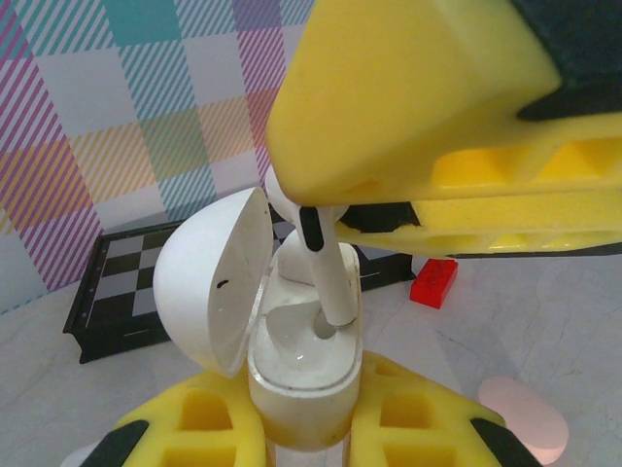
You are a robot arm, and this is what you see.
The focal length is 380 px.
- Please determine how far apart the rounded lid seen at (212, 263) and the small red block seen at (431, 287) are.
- 0.363 m.
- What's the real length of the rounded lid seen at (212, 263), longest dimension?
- 0.032 m.
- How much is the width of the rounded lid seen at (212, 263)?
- 0.020 m.
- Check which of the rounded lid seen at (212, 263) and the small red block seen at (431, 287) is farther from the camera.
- The small red block.
